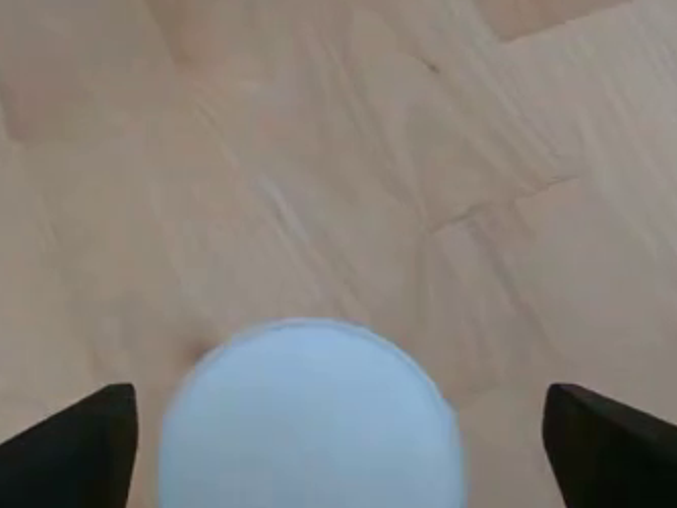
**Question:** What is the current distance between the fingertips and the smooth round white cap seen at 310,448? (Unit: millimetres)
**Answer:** Measured at the fingertips, my distance to the smooth round white cap seen at 310,448 is 16 millimetres.

